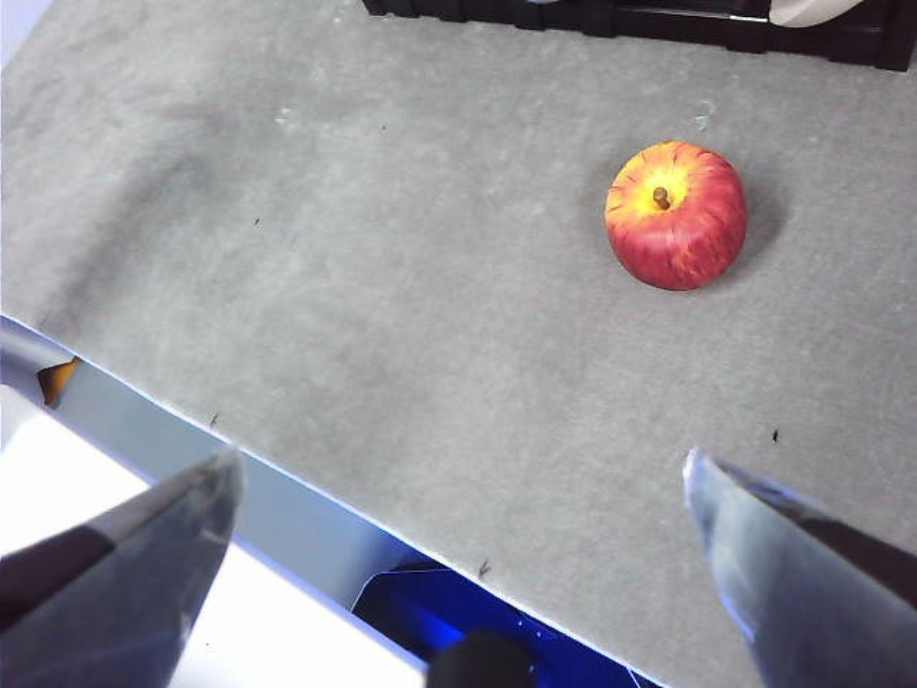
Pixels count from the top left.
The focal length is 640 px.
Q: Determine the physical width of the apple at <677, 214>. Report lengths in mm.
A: Approximately 67 millimeters.
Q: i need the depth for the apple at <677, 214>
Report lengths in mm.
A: 314 millimeters.
